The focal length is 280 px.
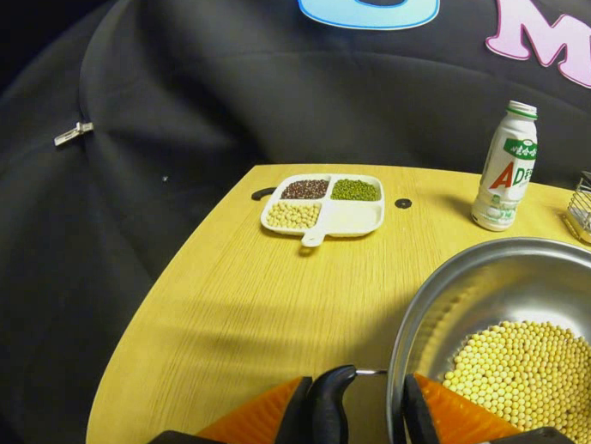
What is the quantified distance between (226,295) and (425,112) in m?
0.56

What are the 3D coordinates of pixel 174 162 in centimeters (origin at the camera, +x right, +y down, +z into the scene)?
(-30.3, -17.2, 62.2)

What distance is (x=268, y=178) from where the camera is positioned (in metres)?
0.53

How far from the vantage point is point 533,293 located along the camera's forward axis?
0.17m

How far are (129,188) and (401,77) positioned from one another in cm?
67.7

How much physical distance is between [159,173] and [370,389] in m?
0.68

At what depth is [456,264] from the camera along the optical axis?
0.17 meters

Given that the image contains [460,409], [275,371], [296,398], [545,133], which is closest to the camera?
[460,409]

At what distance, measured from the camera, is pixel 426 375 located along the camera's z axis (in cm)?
14.6

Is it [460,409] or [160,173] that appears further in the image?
[160,173]

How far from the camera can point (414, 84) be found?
0.48 meters

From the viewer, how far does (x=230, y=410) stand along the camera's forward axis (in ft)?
0.52

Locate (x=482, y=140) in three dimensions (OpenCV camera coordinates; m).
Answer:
(0.419, -0.241, 0.514)

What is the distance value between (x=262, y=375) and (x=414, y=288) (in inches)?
6.83

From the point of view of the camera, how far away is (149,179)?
627 mm

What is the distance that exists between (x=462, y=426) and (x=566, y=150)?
2.596 ft

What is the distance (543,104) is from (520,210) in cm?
38.9

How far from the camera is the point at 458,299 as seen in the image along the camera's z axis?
6.67 inches

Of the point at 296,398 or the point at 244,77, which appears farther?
the point at 244,77

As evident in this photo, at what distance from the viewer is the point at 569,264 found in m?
0.15

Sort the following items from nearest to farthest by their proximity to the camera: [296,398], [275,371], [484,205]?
1. [296,398]
2. [275,371]
3. [484,205]

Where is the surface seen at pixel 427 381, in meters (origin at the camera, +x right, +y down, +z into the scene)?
(0.065, 0.093, 0.106)
